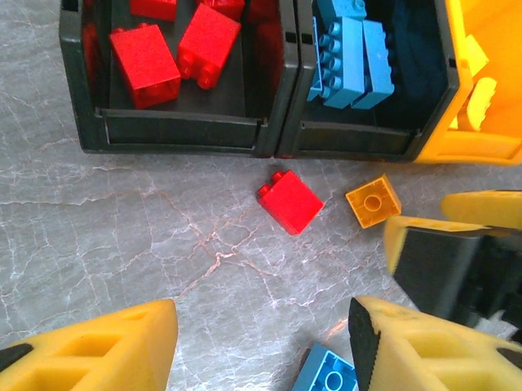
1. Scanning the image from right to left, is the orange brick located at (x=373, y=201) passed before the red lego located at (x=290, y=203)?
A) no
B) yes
B)
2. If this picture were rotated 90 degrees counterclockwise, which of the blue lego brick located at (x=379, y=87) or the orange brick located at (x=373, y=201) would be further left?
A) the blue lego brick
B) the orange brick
A)
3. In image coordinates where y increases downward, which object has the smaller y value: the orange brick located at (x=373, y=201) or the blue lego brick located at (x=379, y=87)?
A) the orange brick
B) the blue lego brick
B)
